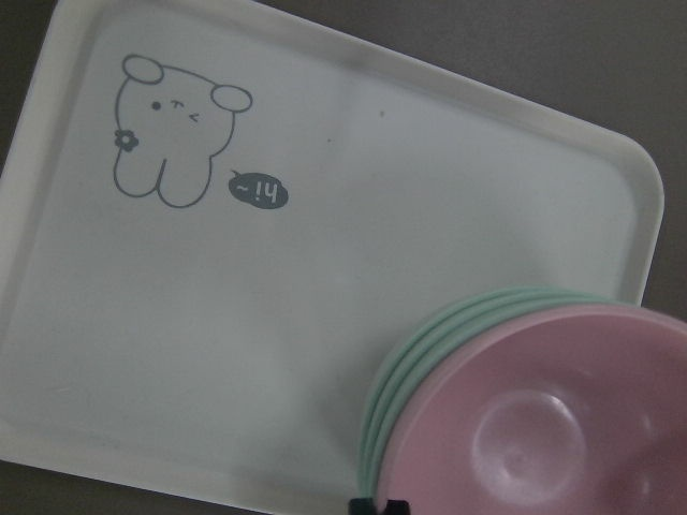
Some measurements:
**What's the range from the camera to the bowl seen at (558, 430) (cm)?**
21.6

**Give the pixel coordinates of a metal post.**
Not in the image

